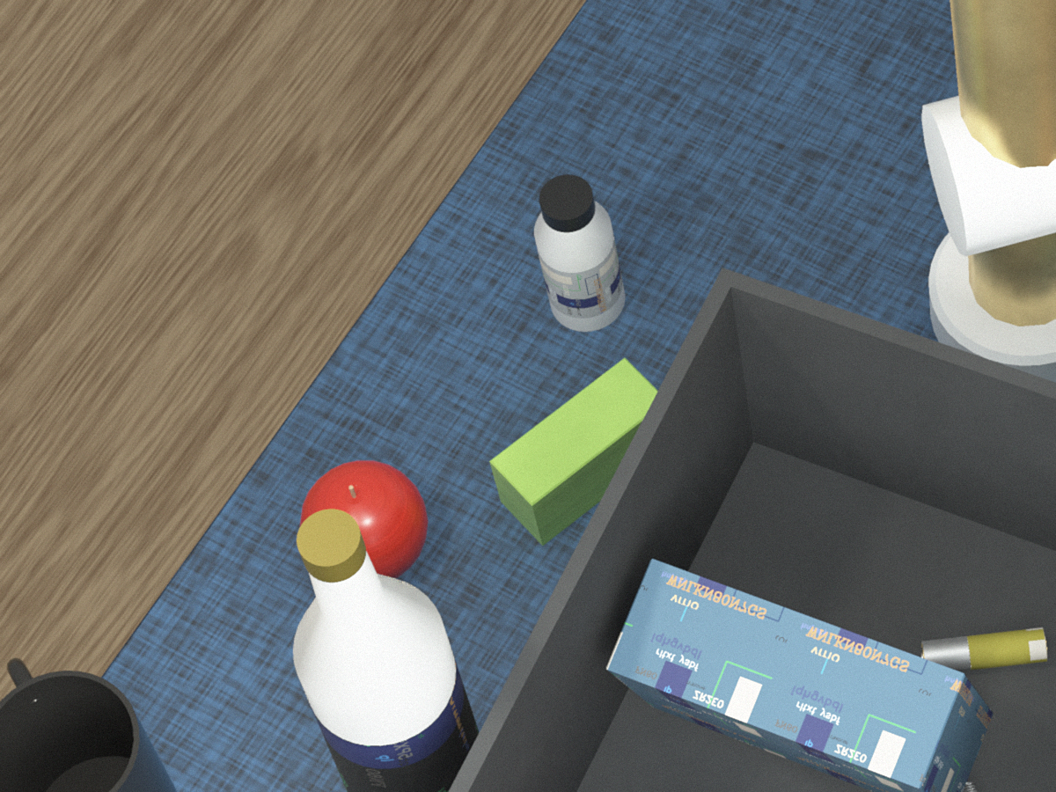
Now determine: the bottle at (377, 669) or the point at (47, 620), which is farther from the camera?

point at (47, 620)

Compute the norm of the vector from the bottle at (377, 669) to the point at (206, 63). [feet] Roughly is fine. Digits only.

5

How much distance lies between the point at (47, 620) and the battery at (987, 649), point to point, in feet? Roughly is fine. Digits only.

4

Depth reading at the block at (573, 452), in feet? Roughly is fine. Digits only.

6

So how far away from us is the battery at (987, 649) in this picture, in feet? Roughly is fine. Digits only.

6

Is the point at (206, 63) at a shallower depth than the point at (915, 572)?

Nope

